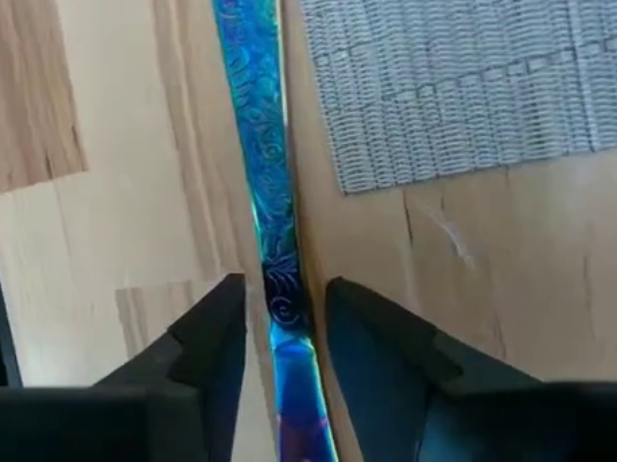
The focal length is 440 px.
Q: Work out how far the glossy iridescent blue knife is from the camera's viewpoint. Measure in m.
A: 0.107 m
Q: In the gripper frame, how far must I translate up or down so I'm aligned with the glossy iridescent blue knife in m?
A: down by 0.026 m
